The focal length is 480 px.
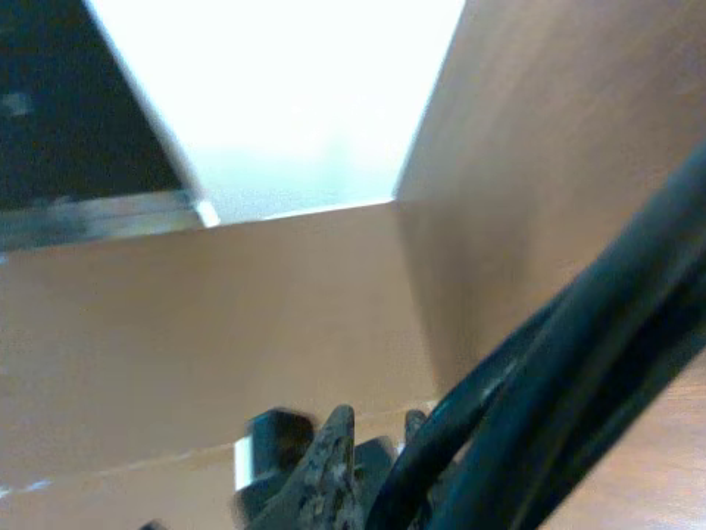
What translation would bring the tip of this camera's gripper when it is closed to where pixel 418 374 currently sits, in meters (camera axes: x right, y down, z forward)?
(0.114, 0.163, 0.761)

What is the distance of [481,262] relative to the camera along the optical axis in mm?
592

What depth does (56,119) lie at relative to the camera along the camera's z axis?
1089 millimetres

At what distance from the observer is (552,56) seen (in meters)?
0.386

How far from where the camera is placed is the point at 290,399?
0.826 m

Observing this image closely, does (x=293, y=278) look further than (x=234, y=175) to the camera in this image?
Yes

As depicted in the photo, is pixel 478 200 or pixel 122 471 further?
pixel 122 471

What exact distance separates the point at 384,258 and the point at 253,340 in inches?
11.36

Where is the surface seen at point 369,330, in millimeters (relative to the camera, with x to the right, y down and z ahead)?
(33, 120, 877)

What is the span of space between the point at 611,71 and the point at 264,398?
701mm

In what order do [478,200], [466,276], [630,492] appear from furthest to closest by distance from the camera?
[466,276]
[478,200]
[630,492]

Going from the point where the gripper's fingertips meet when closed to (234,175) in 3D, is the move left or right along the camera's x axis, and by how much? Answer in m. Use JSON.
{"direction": "left", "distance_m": 0.195}

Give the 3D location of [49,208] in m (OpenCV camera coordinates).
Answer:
(-0.715, -0.134, 1.164)

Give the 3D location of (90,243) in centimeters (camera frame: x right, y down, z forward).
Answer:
(-47.0, -3.8, 88.3)

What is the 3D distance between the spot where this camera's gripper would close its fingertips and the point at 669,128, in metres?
0.287

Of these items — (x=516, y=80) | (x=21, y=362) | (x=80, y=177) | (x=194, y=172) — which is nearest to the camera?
(x=516, y=80)

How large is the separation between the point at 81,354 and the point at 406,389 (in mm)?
554

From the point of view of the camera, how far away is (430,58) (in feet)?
1.978

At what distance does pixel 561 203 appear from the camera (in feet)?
1.321

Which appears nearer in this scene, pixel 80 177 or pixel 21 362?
pixel 21 362

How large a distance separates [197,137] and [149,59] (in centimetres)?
15.1

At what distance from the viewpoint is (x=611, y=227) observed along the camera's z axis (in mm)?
342

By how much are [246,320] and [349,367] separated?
0.201 m

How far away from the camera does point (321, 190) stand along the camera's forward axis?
2.911 ft

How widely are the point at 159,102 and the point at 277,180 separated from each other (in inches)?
10.17

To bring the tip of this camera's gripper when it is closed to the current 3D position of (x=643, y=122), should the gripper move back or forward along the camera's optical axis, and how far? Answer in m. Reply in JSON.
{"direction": "forward", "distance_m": 0.203}

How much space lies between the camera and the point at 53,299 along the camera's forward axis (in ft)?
2.777
